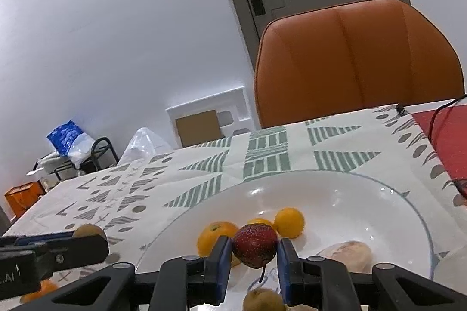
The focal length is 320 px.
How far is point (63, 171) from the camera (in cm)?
192.8
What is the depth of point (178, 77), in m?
1.678
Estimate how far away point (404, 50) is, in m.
0.641
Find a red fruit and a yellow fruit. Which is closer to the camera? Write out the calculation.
Red fruit: at (255, 241), depth ≈ 12.6 cm
Yellow fruit: at (289, 221), depth ≈ 24.9 cm
Compare the depths: 12.6 < 24.9
Answer: red fruit
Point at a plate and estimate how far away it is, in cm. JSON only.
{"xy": [341, 206], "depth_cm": 24.6}
